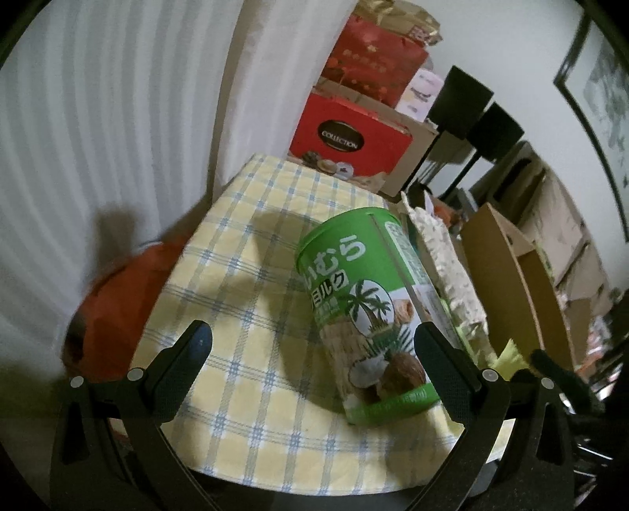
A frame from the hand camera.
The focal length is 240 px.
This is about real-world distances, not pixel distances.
est. distance the point at (268, 388) to the point at (326, 442) ... 6.5 cm
less depth (the point at (326, 442) vs the point at (268, 96)) ... the point at (326, 442)
direct distance the point at (131, 331)–the point at (341, 461) ... 28.5 cm
